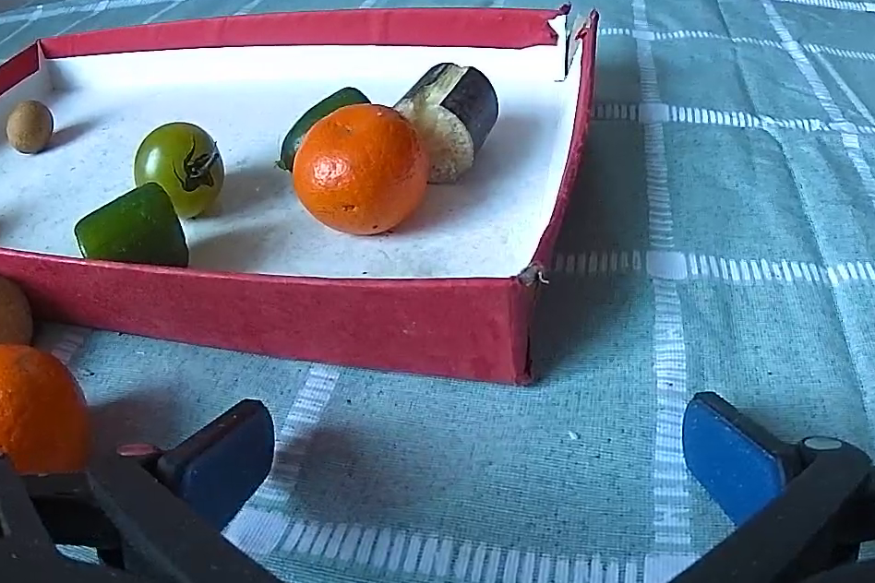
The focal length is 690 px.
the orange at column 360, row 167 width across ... 4.2 cm
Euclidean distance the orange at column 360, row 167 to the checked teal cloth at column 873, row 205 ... 18.5 cm
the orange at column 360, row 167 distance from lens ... 20.7 cm
